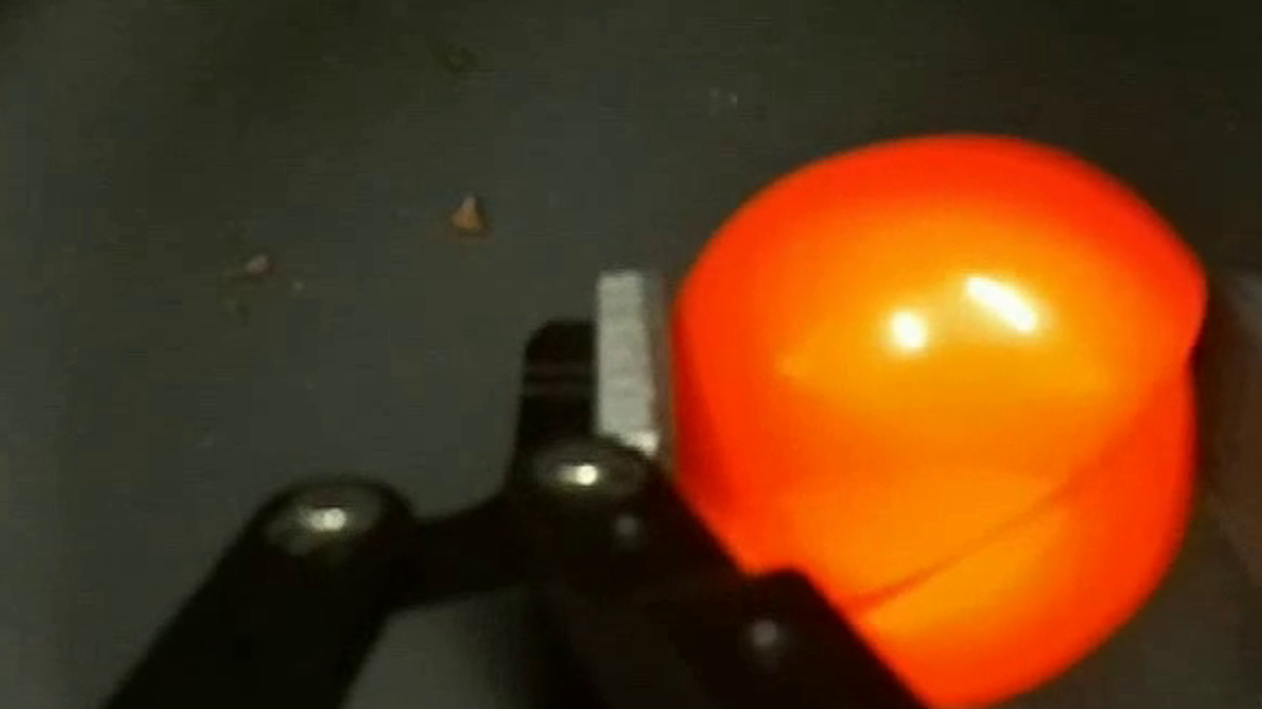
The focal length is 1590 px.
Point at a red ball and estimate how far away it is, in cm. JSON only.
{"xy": [937, 408], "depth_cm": 14.9}
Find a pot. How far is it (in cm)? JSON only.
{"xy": [176, 59], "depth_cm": 18.9}
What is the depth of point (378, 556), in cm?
11.3
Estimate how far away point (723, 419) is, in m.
0.157
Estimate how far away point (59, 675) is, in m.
0.200
